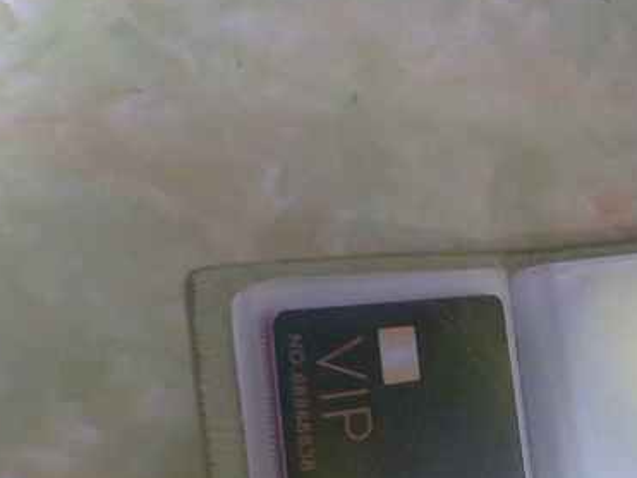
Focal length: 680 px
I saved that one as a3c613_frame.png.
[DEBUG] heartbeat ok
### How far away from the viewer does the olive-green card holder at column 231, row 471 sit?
14.6 cm

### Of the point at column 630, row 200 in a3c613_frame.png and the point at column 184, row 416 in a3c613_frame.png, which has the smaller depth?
The point at column 184, row 416 in a3c613_frame.png

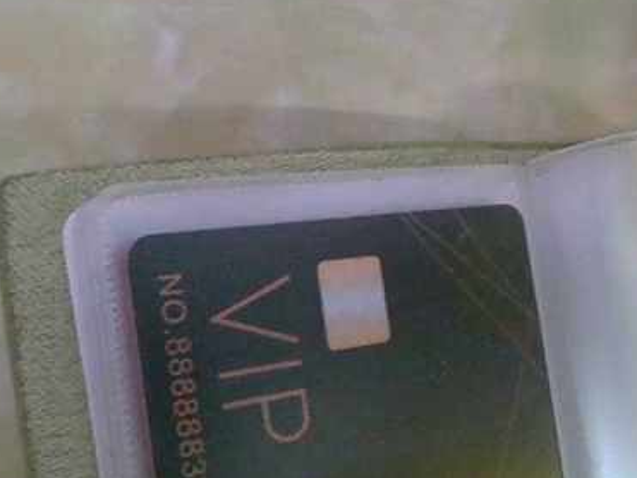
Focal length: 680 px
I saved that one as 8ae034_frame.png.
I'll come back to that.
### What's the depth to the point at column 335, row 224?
9.1 cm

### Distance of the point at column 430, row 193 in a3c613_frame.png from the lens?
16.6 cm

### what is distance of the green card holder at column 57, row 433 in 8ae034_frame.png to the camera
8.2 cm

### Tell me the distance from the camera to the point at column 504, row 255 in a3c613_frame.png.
16.6 cm

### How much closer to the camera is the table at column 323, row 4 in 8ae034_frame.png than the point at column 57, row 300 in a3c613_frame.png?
3.5 cm

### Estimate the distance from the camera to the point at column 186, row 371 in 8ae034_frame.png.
8.3 cm

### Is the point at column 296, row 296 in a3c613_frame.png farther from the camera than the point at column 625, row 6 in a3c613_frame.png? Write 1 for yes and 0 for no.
0

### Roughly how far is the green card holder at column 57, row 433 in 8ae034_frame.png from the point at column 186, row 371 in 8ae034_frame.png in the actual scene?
1.7 cm

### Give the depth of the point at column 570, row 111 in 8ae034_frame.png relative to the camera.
11.6 cm

